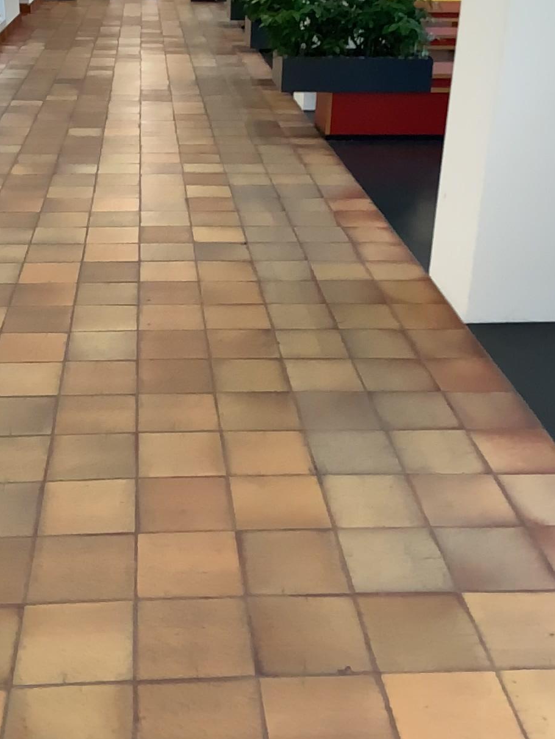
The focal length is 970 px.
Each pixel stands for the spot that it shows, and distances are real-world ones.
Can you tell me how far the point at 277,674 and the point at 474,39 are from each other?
2407 millimetres

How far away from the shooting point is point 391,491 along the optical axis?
2713mm

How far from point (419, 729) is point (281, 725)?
0.27 meters

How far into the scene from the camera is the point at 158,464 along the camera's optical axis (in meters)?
2.78

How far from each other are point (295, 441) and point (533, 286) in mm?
1354

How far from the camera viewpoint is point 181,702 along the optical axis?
78.2 inches

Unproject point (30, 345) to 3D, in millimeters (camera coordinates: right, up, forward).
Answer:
(-880, 83, 3404)

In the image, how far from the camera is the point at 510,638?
7.29ft

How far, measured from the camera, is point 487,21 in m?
3.35

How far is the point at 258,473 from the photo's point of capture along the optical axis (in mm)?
2763

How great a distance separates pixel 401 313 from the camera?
384 centimetres

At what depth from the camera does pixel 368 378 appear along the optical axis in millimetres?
3330

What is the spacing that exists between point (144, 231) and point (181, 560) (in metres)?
2.39

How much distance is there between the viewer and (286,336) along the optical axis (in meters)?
3.58

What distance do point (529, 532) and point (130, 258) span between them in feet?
7.36

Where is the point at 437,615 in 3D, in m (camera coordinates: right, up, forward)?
(0.36, -0.55, 2.27)

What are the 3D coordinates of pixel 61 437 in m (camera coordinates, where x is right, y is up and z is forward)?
(-0.64, -0.20, 2.87)
